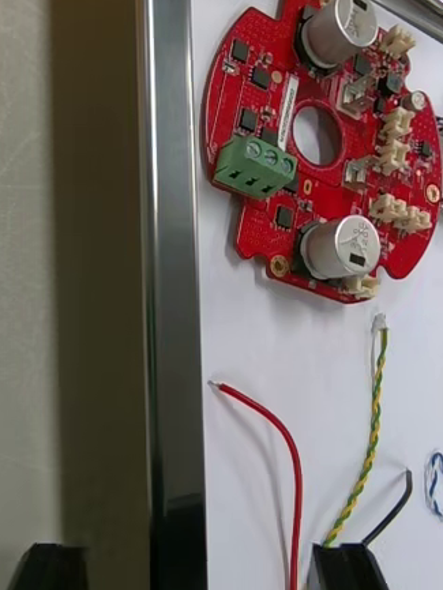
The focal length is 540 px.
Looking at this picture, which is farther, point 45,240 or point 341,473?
point 341,473

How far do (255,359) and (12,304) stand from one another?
6.8 centimetres

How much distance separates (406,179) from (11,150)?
0.127m

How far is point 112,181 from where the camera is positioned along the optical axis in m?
0.126

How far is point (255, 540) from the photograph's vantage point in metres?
0.148

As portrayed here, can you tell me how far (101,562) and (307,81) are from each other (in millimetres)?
139

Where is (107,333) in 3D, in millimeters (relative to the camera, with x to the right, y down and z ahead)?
(-26, 9, 124)

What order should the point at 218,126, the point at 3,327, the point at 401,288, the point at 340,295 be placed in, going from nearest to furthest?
1. the point at 3,327
2. the point at 218,126
3. the point at 340,295
4. the point at 401,288

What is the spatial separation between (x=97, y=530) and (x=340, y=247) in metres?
0.092

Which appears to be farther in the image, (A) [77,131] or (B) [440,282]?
(B) [440,282]

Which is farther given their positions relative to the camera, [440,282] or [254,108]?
[440,282]

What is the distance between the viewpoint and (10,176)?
0.110 meters

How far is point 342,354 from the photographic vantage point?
0.173 meters

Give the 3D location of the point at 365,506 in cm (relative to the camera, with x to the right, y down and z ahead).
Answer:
(4.7, 6.9, 17.6)

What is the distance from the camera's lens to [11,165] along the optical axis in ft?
0.363

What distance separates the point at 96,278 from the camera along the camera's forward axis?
12.2 cm

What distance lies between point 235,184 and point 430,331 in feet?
0.350

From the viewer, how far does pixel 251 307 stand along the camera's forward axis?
14.9cm

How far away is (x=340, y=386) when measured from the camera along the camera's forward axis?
0.561ft

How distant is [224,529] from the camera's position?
14.1cm

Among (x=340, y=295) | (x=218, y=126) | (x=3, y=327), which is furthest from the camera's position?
(x=340, y=295)

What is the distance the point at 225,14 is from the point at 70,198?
0.227ft

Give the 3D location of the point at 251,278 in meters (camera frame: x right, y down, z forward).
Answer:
(0.008, -0.004, 0.149)
